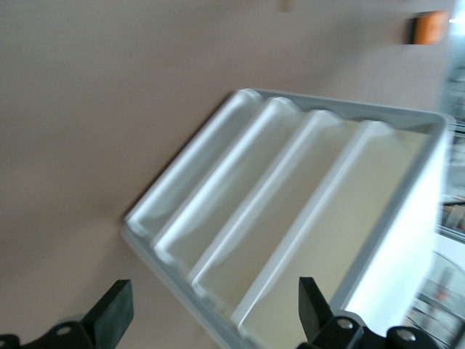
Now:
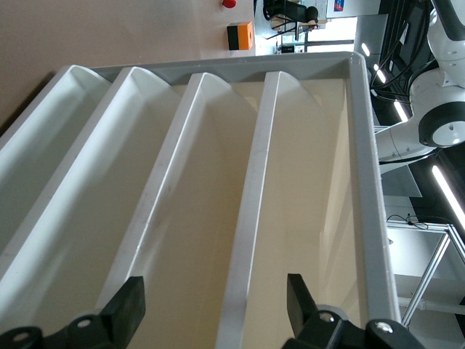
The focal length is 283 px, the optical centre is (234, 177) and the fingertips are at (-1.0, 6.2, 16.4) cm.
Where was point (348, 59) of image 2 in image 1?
[436, 123]
